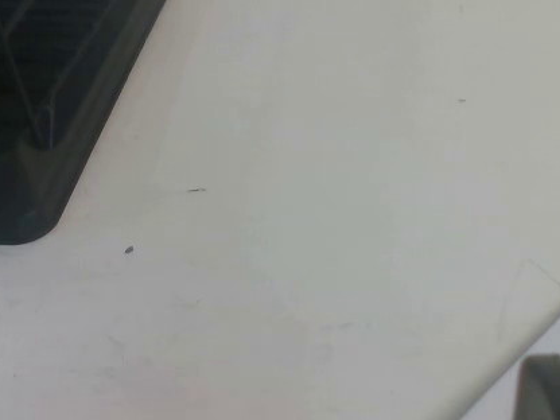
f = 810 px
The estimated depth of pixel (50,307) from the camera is 31.5 centimeters.
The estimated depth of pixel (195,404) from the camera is 27.4 centimeters.
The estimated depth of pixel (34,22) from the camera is 47.1 centimeters.
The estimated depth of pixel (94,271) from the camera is 33.0 centimeters.
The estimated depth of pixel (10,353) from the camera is 29.8 centimeters.
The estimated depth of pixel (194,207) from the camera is 36.0 centimeters.
